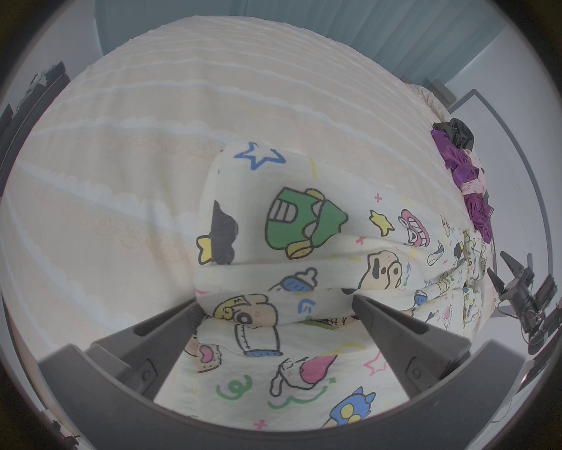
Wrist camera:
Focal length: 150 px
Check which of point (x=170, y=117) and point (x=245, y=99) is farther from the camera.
point (x=245, y=99)
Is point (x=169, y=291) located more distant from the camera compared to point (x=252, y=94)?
no
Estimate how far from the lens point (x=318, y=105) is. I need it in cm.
15.5 centimeters
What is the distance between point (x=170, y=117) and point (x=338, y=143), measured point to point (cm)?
16.6 centimeters
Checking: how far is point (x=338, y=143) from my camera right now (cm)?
14.0 centimeters
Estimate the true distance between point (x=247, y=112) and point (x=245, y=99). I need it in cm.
2.4 centimeters
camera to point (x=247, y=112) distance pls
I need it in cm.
12.2 centimeters
